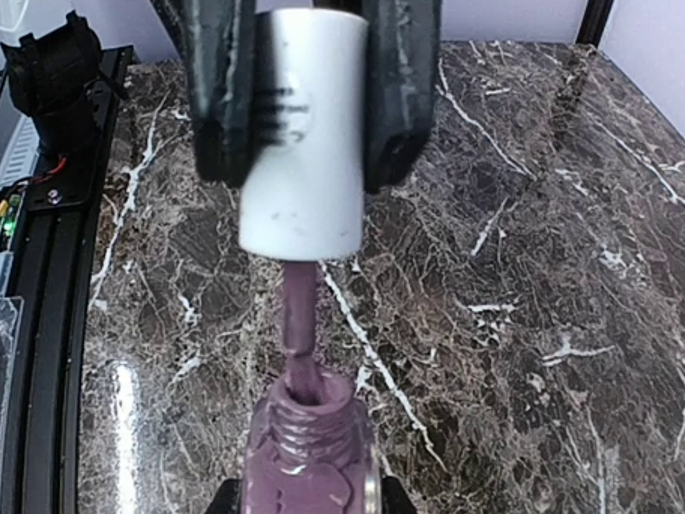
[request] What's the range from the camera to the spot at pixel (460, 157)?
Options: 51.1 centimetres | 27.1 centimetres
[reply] 51.1 centimetres
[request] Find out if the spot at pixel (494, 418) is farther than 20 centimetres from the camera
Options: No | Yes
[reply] Yes
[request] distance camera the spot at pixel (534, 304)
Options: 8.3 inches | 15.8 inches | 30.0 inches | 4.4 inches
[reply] 15.8 inches
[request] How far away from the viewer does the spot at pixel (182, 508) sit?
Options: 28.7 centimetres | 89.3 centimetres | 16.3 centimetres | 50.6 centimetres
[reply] 28.7 centimetres
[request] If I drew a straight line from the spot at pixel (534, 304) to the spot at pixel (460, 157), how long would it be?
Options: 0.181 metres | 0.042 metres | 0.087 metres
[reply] 0.181 metres
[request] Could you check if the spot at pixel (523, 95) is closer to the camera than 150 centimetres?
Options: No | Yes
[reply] Yes
